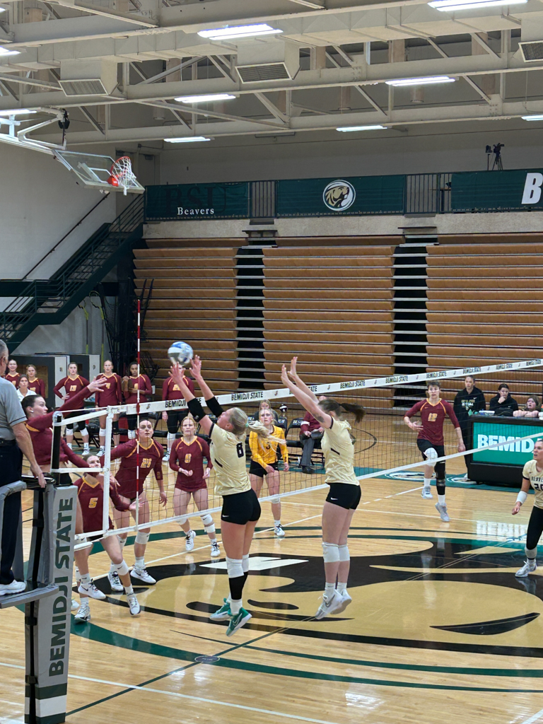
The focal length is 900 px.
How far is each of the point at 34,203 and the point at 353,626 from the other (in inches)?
800

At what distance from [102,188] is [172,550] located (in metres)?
6.59

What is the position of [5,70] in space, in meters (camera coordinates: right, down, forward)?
(-4.93, -5.40, 16.58)

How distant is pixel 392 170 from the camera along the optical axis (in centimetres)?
2591

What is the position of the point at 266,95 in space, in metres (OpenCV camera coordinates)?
(-0.13, -7.64, 25.62)

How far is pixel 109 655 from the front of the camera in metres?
7.71

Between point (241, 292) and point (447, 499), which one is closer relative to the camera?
point (447, 499)

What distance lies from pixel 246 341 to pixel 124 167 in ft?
37.1

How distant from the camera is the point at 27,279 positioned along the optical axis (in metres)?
25.8

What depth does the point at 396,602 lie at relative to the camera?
9180 millimetres

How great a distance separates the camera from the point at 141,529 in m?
9.48

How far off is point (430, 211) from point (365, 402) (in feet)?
17.4

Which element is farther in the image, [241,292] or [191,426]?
[241,292]

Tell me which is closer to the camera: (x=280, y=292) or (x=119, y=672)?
(x=119, y=672)

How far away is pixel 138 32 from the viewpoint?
12.6 meters

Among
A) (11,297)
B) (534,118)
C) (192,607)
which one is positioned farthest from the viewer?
(11,297)

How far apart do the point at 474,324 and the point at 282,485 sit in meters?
9.95

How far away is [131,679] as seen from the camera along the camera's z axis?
715cm

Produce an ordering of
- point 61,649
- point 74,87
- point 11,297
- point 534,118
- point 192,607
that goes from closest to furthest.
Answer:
point 61,649
point 192,607
point 74,87
point 534,118
point 11,297

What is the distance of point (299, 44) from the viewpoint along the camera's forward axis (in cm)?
1503

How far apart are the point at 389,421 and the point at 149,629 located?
1469 cm

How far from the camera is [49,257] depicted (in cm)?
2644

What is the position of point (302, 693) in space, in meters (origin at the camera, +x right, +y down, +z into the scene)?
(0.24, 2.54, 6.85)
